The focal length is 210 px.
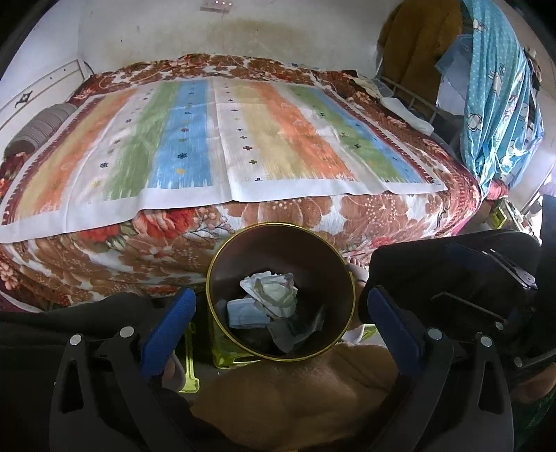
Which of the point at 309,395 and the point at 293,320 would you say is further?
the point at 293,320

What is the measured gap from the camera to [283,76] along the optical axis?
0.996 meters

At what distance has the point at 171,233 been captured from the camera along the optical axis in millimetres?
333

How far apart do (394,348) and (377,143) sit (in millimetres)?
731

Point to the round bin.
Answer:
(222,274)

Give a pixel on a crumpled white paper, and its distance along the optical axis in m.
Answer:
(272,293), 0.436 m

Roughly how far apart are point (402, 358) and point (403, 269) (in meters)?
0.381

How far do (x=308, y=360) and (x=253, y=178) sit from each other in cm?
33.8

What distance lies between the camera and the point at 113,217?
282mm

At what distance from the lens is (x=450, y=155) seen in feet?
2.405

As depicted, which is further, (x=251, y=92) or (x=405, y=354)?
(x=251, y=92)

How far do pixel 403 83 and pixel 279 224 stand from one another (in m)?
1.420

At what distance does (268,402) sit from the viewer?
0.805 feet

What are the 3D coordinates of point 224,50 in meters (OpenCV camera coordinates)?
(-0.356, -1.124, 0.944)

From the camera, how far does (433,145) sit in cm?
76.7

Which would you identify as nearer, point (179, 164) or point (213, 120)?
point (179, 164)

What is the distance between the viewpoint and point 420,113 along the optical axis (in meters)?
0.964

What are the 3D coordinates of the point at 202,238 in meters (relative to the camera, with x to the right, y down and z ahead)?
(-0.139, 0.014, 0.361)

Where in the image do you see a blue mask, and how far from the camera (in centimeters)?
[245, 313], 44.1 centimeters

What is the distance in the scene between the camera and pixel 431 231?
1.979 feet
